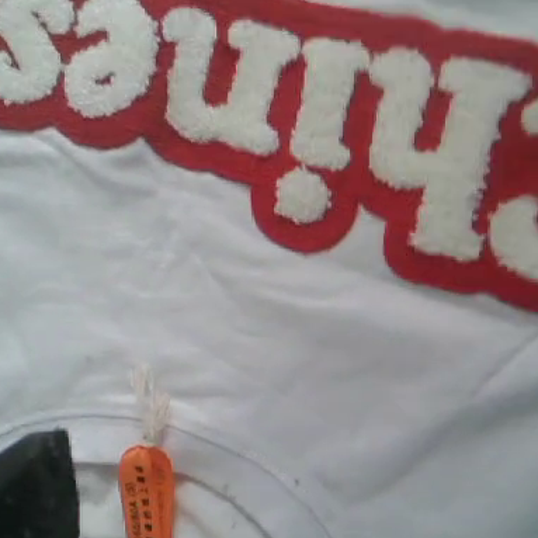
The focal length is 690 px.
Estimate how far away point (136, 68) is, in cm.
25.4
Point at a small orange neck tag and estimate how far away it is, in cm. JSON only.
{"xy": [146, 469], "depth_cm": 24.9}
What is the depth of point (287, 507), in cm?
25.6
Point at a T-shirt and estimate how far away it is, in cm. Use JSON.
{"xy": [396, 228], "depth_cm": 24.0}
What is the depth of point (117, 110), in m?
0.26
